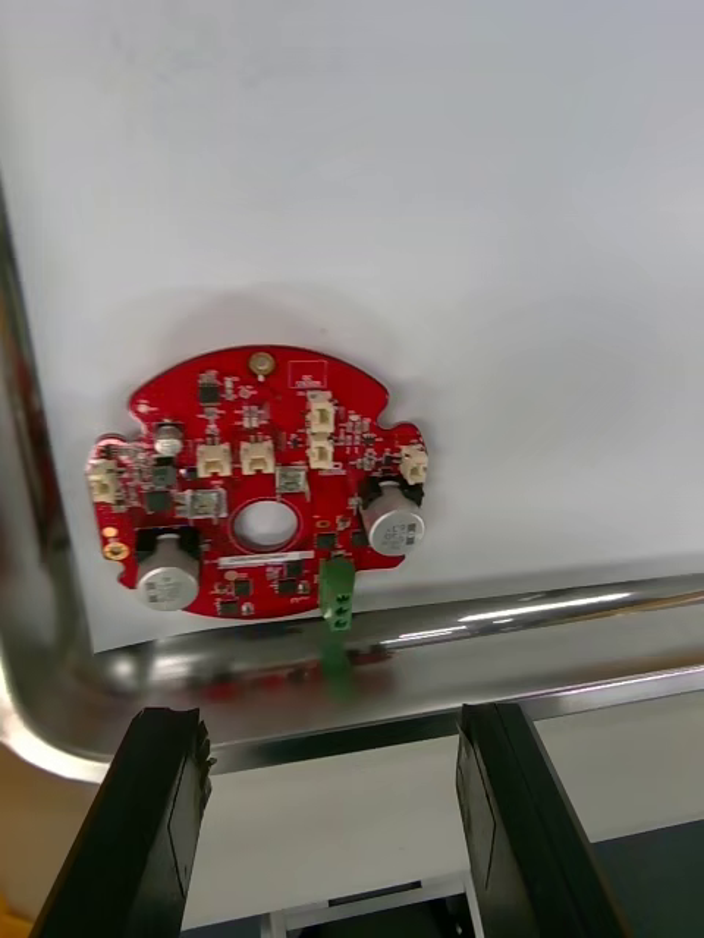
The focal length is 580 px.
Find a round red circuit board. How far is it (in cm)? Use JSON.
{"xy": [255, 482], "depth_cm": 15.8}
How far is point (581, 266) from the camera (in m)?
0.16
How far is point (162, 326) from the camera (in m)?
0.15
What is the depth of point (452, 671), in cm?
18.3
